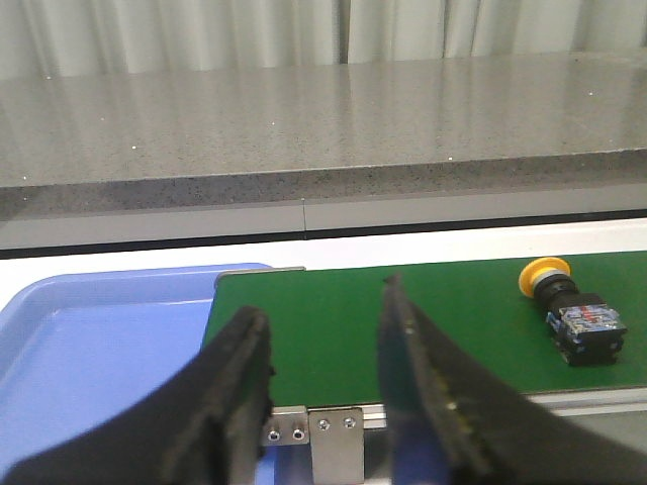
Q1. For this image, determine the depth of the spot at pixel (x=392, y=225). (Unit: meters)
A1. Looks like 0.620 meters.

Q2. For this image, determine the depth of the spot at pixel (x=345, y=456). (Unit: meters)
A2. Looks like 0.326 meters.

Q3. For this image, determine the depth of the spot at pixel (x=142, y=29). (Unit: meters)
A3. Looks like 1.039 meters.

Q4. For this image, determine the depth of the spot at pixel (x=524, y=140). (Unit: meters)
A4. Looks like 0.627 meters.

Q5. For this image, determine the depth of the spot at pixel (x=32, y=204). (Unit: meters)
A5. Looks like 0.568 meters.

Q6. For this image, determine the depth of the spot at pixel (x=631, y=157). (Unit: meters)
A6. Looks like 0.589 meters.

